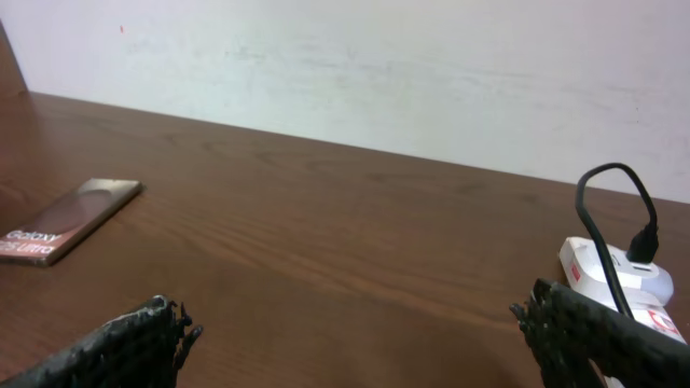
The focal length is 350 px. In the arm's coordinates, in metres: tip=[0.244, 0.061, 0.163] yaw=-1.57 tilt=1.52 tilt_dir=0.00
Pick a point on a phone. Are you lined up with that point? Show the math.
Phone: at (35, 246)
Where the gripper would land if lowered straight down: below the image
Offset right in the image ≈ -0.302 m
Offset up in the image ≈ 0.211 m
Image right, in the arm's axes = (cos(yaw), sin(yaw)) = (cos(-1.57), sin(-1.57)) = (0.001, -1.000)
Image up, in the arm's axes = (-sin(yaw), cos(yaw)) = (1.000, 0.001)
Move = offset right × image right + offset up × image up = -0.302 × (0.001, -1.000) + 0.211 × (1.000, 0.001) = (0.211, 0.302) m
Goal = tip + move = (0.244, 0.061) + (0.211, 0.302) = (0.455, 0.363) m
Distance to move = √(0.211² + 0.302²) = 0.368 m
Lined up (within 0.02 m)? 0.368 ≥ 0.02, so no
